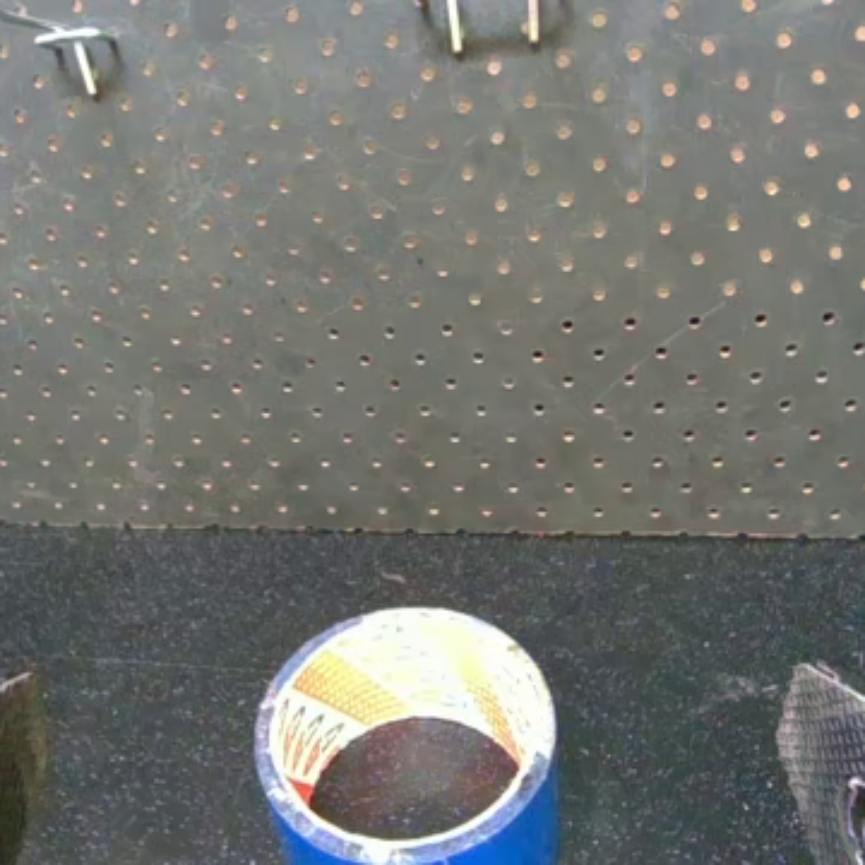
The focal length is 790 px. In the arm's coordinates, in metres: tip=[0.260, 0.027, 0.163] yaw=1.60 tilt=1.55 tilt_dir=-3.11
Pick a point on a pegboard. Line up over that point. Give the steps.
Pegboard: at (712, 265)
Spot straight below the gripper: below the image
Error right in the image ≈ 0.110 m
Error up in the image ≈ 0.231 m
Image right, in the arm's axes = (cos(yaw), sin(yaw)) = (cos(1.60), sin(1.60)) = (-0.029, 1.000)
Image up, in the arm's axes = (-sin(yaw), cos(yaw)) = (-1.000, -0.029)
Move = error right × image right + error up × image up = 0.110 × (-0.029, 1.000) + 0.231 × (-1.000, -0.029) = (-0.234, 0.103) m
Target = tip + move = (0.260, 0.027) + (-0.234, 0.103) = (0.026, 0.130) m
Length of the move = √((-0.234)² + 0.103²) = 0.256 m
Lined up before moving (within 0.02 m)? 0.256 ≥ 0.02, so no
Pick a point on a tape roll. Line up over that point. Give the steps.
Tape roll: at (407, 664)
Spot straight below the gripper: below the image
Error right in the image ≈ -0.017 m
Error up in the image ≈ 0.128 m
Image right, in the arm's axes = (cos(yaw), sin(yaw)) = (cos(1.60), sin(1.60)) = (-0.029, 1.000)
Image up, in the arm's axes = (-sin(yaw), cos(yaw)) = (-1.000, -0.029)
Move = error right × image right + error up × image up = -0.017 × (-0.029, 1.000) + 0.128 × (-1.000, -0.029) = (-0.128, -0.021) m
Target = tip + move = (0.260, 0.027) + (-0.128, -0.021) = (0.132, 0.006) m
Length of the move = √((-0.128)² + (-0.021)²) = 0.130 m
Lined up before moving (within 0.02 m)? 0.130 ≥ 0.02, so no
